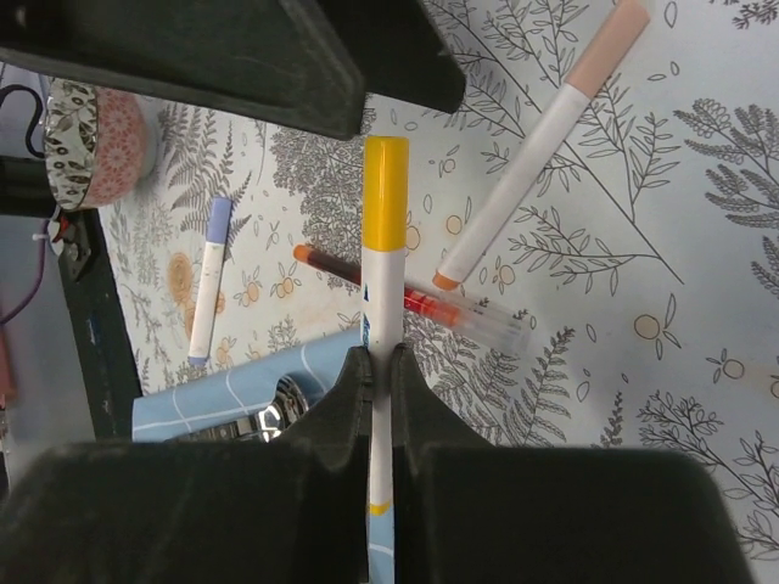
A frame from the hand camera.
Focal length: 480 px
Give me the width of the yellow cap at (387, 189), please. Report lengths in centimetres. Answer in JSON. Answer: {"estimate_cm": 1.2}
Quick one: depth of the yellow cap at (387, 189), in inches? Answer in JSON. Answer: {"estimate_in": 5.0}
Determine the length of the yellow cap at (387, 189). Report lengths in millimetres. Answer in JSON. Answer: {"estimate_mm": 30}
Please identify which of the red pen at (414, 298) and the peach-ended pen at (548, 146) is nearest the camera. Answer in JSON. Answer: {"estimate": "peach-ended pen"}
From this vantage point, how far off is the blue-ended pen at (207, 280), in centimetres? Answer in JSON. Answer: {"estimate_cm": 33.0}
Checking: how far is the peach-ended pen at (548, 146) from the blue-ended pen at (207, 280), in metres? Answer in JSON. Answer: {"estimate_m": 0.243}
